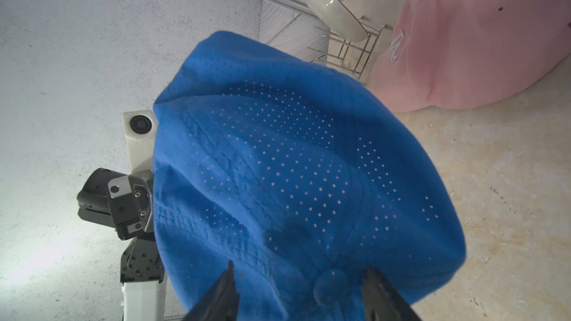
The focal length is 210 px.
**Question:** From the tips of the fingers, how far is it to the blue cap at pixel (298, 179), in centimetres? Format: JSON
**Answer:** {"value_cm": 3.9}

